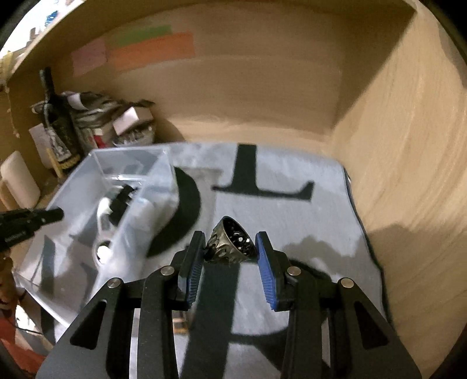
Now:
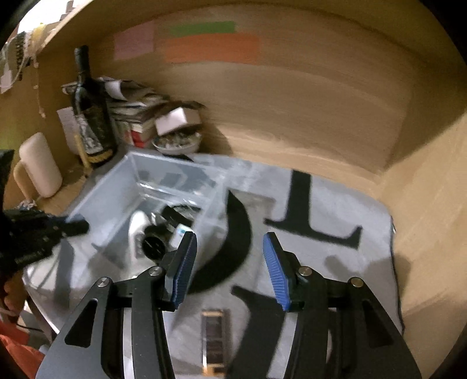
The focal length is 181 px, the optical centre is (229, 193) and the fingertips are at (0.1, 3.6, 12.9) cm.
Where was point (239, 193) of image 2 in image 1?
[188, 169]
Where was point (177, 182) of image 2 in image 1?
[136, 170]
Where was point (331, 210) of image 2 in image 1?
[278, 171]
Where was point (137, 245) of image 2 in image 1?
[103, 223]
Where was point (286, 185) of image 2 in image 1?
[232, 156]
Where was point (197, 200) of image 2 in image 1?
[153, 181]
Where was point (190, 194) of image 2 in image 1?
[147, 178]
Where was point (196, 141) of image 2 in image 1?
[149, 134]
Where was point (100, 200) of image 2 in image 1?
[71, 194]
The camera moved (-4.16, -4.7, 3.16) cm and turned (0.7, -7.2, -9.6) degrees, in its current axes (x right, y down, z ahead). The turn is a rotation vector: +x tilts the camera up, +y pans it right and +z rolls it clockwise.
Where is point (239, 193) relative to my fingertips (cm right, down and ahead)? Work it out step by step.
Match in image 1: (188, 169)
Lens distortion: small
Without the rotation = (188, 169) rotated by (-0.7, 7.2, 9.6) degrees = (216, 167)
Disparity in y = 167 - 193 = -26 px
Pixels from centre = 167 - 193 = -26 px
Depth = (focal length * move down - pixels from centre * move ahead) / disparity = (181 * (-4.7) - (-26) * 3.16) / (-26) = (-850.7 - (-82.16)) / (-26) = -768.54 / (-26) = 29.6 cm
Right of the camera = (x - centre x) * depth / focal length = (239 - 229) * 29.6 / 181 = 1.6 cm
Down from the camera = (y - centre y) * depth / focal length = (193 - 193) * 29.6 / 181 = 0.0 cm
Offset = (right, down, depth) - fingertips = (1.6, 0.0, 29.6) - (0.1, 3.6, 12.9) = (1.5, -3.6, 16.7) cm
Would the fingertips close on that exact spot? no
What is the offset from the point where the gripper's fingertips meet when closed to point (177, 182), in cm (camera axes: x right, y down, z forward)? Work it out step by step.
Match in image 1: (136, 170)
Lens distortion: too large to triangulate
Depth by eye ~ 25.8 cm
Right of the camera ~ -7.5 cm
Down from the camera ~ -1.7 cm
Offset = (right, down, depth) - fingertips = (-7.5, -1.7, 25.8) - (0.1, 3.6, 12.9) = (-7.6, -5.3, 12.9) cm
Would the fingertips close on that exact spot? no
